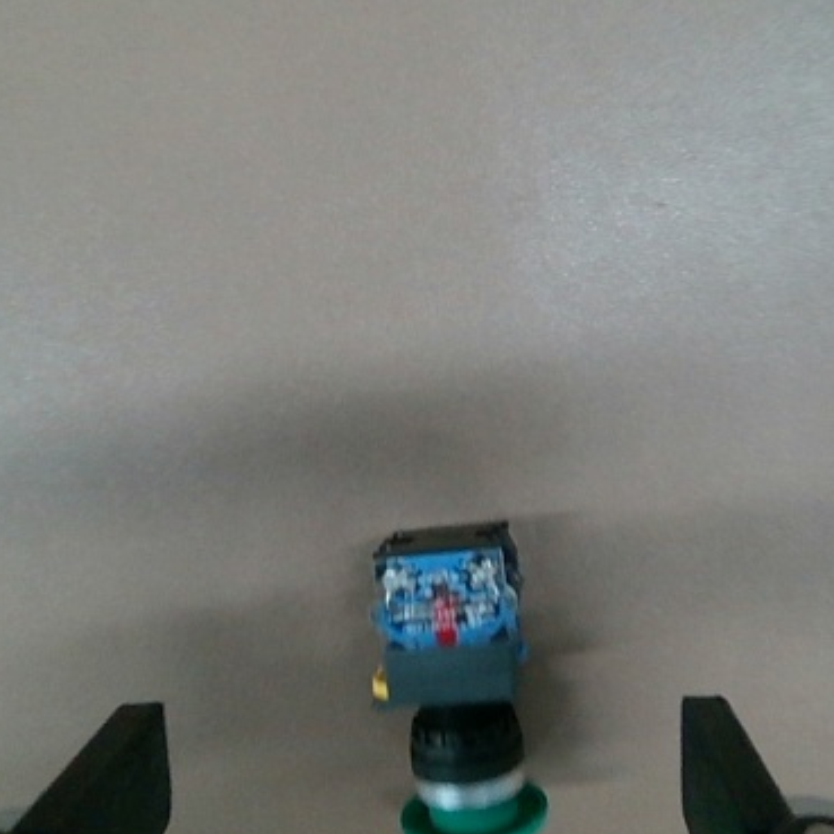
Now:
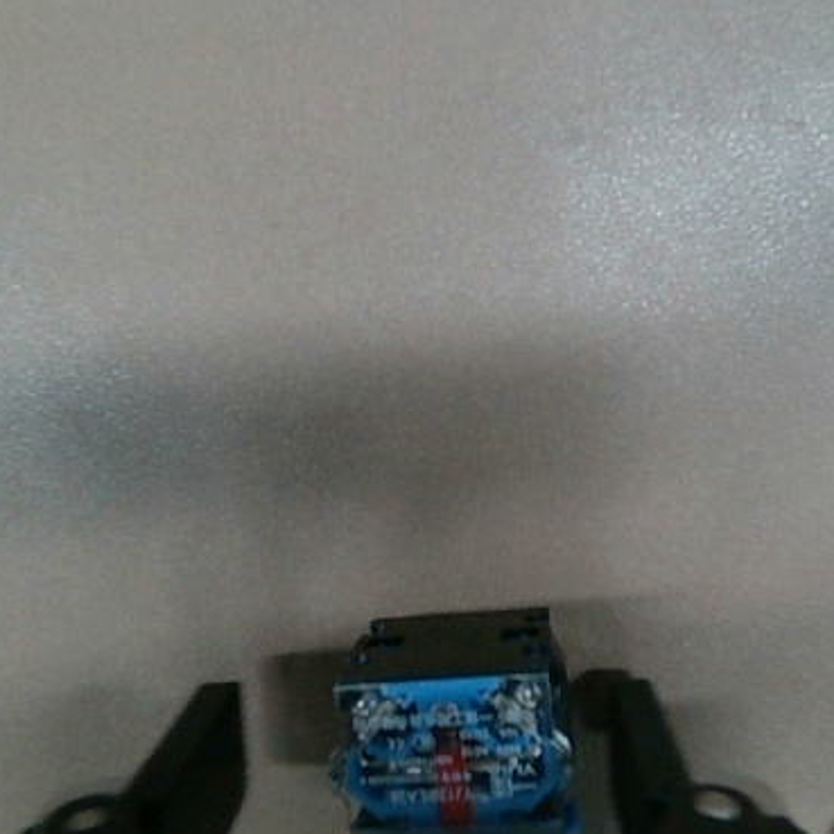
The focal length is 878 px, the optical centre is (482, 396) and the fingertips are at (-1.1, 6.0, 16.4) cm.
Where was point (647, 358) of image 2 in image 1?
[567, 358]
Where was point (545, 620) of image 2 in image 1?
[505, 526]
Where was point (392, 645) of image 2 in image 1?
[405, 542]
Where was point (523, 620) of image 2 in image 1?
[490, 526]
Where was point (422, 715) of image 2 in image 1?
[425, 577]
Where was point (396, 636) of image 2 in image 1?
[408, 537]
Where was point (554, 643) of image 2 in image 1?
[511, 539]
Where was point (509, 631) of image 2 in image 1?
[481, 532]
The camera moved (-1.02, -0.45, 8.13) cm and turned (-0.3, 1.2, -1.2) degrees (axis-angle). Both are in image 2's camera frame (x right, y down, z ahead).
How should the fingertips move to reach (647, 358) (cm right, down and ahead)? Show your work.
Match in image 1: (567, 358)
Lens distortion: small
With the camera's turn undone = (567, 358) rotated by (0.3, -1.2, 1.2) degrees = (549, 355)
Parallax in x = 549 - 647 = -98 px
Pixels from centre = 549 - 482 = 67 px
Depth = (focal length · move right - pixels from centre · move ahead) / parallax = (878 · (-1.02) - 67 · 8.13) / (-98) = (-895.56 - 544.71) / (-98) = -1440.27 / (-98) = 14.7 cm
Right of the camera = (x - centre x) · depth / focal length = (647 - 482) · 14.7 / 878 = 2.8 cm
Down from the camera = (y - centre y) · depth / focal length = (358 - 396) · 14.7 / 878 = -0.6 cm
From the fingertips = (right, down, depth) - fingertips = (2.8, -0.6, 14.7) - (-1.1, 6.0, 16.4) = (3.9, -6.6, -1.7) cm
Between the fingers? no
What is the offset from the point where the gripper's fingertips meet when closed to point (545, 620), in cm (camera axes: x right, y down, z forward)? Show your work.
Match in image 1: (505, 526)
Lens distortion: small
With the camera's turn undone = (505, 526) rotated by (0.3, -1.2, 1.2) degrees = (484, 522)
Parallax in y = 522 - 620 = -98 px
Pixels from centre = 522 - 396 = 126 px
Depth = (focal length · move down - pixels from centre · move ahead) / parallax = (878 · (-0.45) - 126 · 8.13) / (-98) = (-395.1 - 1024.38) / (-98) = -1419.48 / (-98) = 14.5 cm
Right of the camera = (x - centre x) · depth / focal length = (545 - 482) · 14.5 / 878 = 1.0 cm
Down from the camera = (y - centre y) · depth / focal length = (620 - 396) · 14.5 / 878 = 3.7 cm
From the fingertips = (right, down, depth) - fingertips = (1.0, 3.7, 14.5) - (-1.1, 6.0, 16.4) = (2.1, -2.3, -1.9) cm
Between the fingers? no
